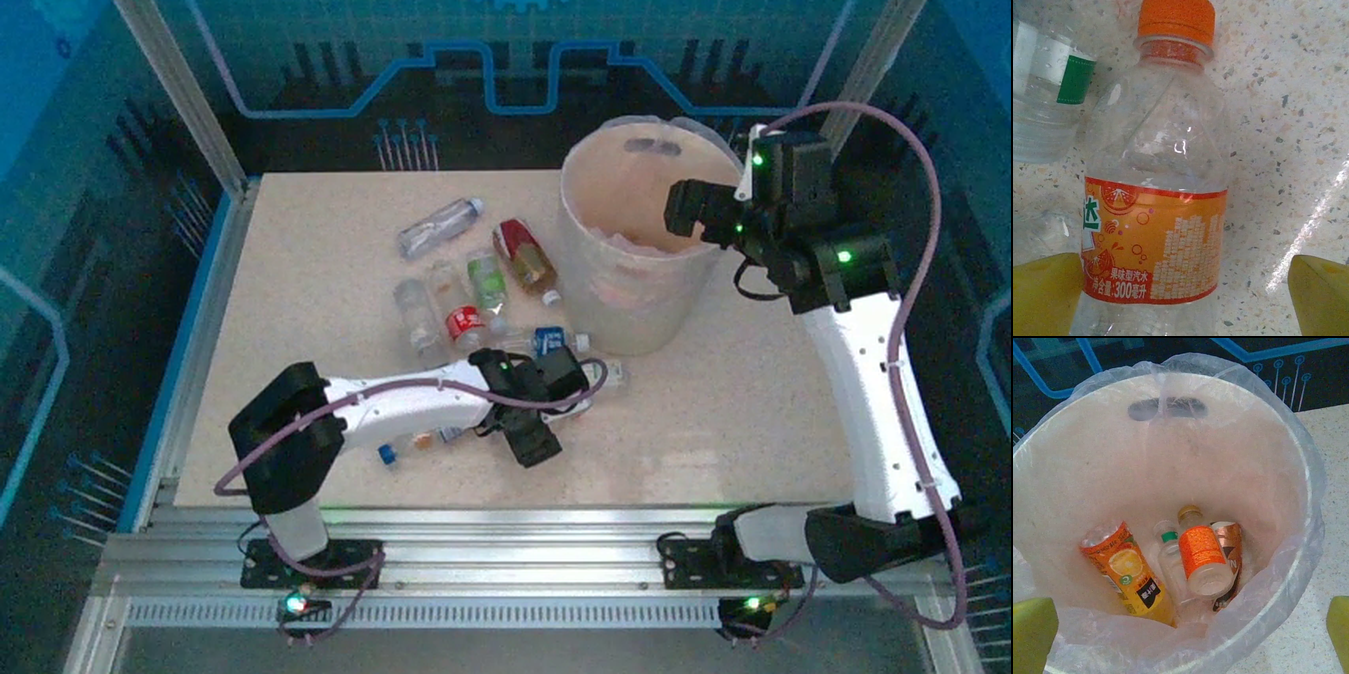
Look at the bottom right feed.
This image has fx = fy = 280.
Counting only the direction the gripper points, the bin at pixel (1067, 464) is ahead of the jaw tips by 21.6 cm.
Relative to my fingers, the bin at pixel (1067, 464) is on my left.
